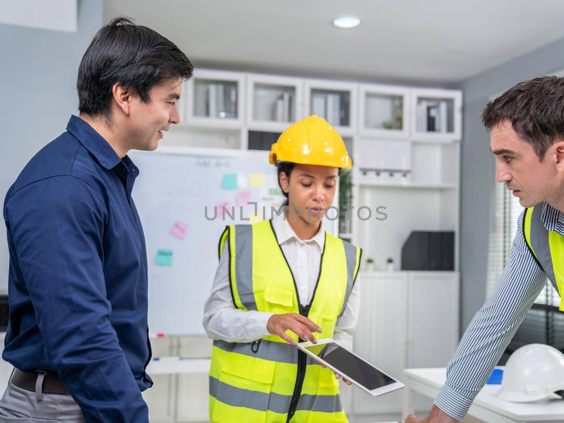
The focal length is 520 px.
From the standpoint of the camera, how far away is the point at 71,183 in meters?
0.92

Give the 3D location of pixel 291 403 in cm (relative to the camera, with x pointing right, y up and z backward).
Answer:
(3, -57, -155)

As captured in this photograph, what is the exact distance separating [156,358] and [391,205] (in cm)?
260

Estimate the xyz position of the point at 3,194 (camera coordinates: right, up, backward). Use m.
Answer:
(-1.51, 0.09, -2.88)

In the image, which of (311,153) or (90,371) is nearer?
(90,371)

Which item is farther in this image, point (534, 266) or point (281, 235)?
point (281, 235)

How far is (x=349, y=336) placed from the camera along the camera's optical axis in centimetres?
174

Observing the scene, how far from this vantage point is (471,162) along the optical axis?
4621mm

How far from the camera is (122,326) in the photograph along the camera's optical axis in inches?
40.9

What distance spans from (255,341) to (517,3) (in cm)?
280

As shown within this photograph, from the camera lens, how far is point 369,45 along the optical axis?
4.04m

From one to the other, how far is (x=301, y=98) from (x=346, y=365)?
11.0ft

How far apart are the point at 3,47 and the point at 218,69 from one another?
2.03m

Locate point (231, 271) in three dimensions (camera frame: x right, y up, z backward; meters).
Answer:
(-0.16, -0.19, -1.66)

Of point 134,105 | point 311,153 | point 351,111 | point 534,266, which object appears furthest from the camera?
point 351,111

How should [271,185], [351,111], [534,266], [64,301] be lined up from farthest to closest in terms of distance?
[351,111], [271,185], [534,266], [64,301]

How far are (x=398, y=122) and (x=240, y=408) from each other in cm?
368

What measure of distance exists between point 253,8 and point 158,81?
2.55m

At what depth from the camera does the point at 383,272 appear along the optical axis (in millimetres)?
4581

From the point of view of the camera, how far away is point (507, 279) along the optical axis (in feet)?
4.71

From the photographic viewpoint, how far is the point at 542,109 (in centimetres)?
117

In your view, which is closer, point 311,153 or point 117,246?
point 117,246

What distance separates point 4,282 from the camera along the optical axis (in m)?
2.86
